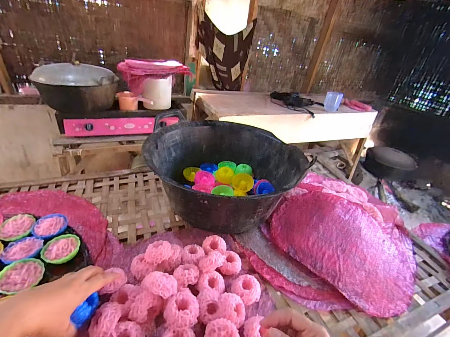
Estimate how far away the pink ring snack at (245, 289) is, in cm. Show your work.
Endpoints: (246, 274), (246, 305)
Real span ≈ 5.9 cm
Span in the image = 305 − 274 = 31 px
Focal length ≈ 220 px
Distance = focal length × real span ÷ span in the image = 220 × 5.9 ÷ 31 = 41.9 cm
